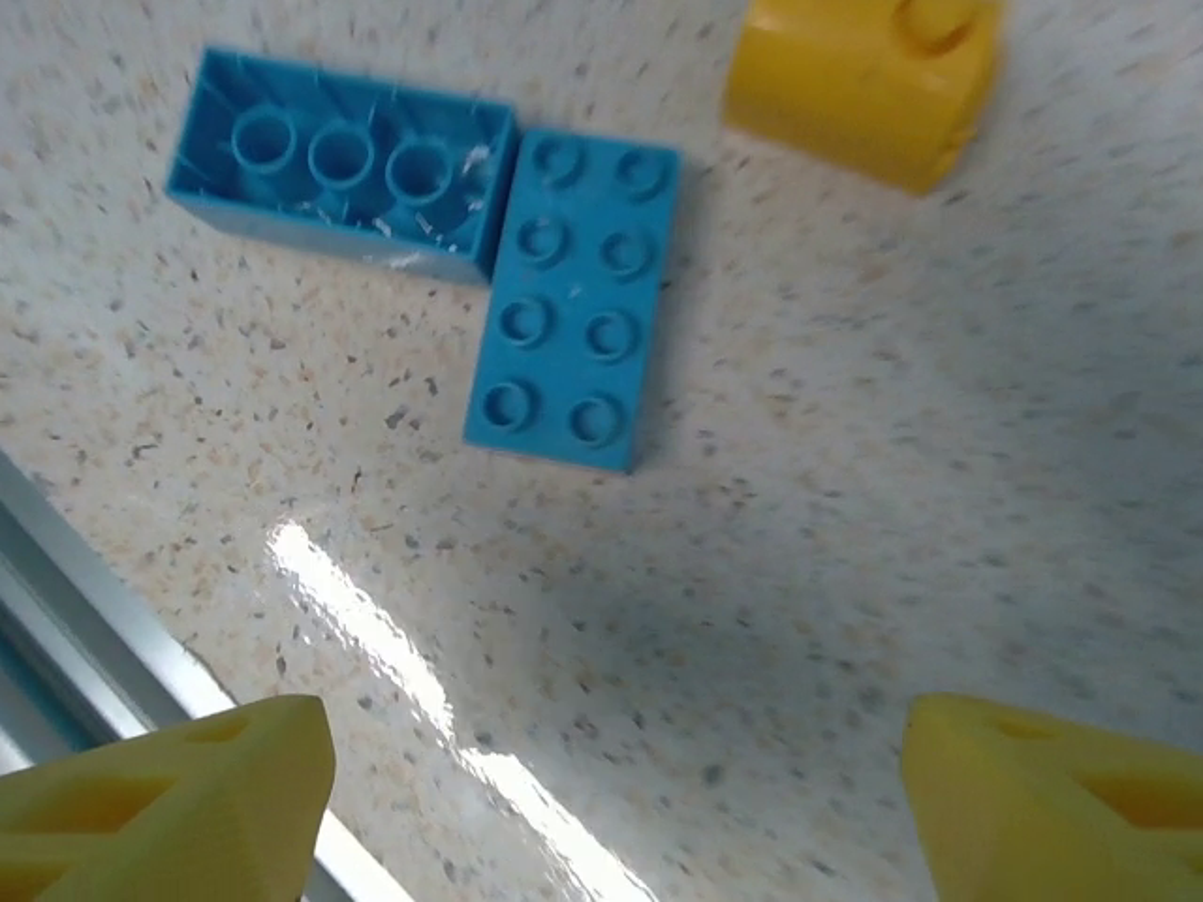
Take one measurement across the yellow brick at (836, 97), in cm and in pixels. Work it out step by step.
Actual size ≈ 4.9 cm
Edge pixels: (724, 97), (987, 97)
Apparent size = 987 − 724 = 263 px
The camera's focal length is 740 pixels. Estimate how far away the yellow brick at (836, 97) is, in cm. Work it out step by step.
Distance from the camera = focal length × actual size / apparent size = 740 × 4.9 / 263 = 13.8 cm
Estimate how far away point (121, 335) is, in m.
0.16
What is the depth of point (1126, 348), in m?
0.15
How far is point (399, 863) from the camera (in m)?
0.15
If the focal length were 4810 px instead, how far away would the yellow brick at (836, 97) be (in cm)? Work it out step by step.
Distance from the camera = focal length × actual size / apparent size = 4810 × 4.9 / 263 = 89.6 cm
